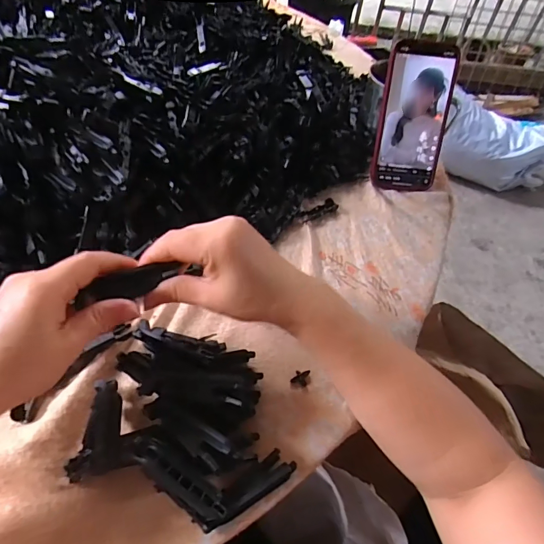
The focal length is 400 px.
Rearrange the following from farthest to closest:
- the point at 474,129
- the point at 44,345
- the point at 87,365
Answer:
the point at 474,129, the point at 87,365, the point at 44,345

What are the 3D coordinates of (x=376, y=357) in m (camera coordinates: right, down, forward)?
(0.078, 0.063, 0.299)

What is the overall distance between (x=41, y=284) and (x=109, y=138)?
0.585 feet

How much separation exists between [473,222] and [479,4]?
31.02 inches

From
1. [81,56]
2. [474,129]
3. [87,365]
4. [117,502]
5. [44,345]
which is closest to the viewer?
[44,345]

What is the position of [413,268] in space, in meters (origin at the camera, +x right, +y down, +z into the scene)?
(0.145, -0.004, 0.412)

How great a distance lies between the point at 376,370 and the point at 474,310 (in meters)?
1.06

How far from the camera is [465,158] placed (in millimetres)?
1292

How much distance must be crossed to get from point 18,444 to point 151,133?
27.7cm

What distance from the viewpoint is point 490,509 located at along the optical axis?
27.1 centimetres

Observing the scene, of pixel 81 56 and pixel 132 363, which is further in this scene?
pixel 81 56

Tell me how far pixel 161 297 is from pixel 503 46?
1.68 metres

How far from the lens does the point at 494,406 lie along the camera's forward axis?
514 mm

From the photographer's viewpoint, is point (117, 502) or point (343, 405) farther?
point (343, 405)

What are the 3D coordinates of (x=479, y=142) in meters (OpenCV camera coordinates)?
(0.643, -0.400, 1.247)

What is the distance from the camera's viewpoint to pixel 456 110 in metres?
1.25

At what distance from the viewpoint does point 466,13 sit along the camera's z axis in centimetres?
145.6

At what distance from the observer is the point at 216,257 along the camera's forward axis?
0.868 ft

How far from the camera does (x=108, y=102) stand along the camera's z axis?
1.234ft

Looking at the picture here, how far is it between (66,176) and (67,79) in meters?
0.10

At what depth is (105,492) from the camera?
0.27 meters

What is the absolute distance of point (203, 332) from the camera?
356 millimetres
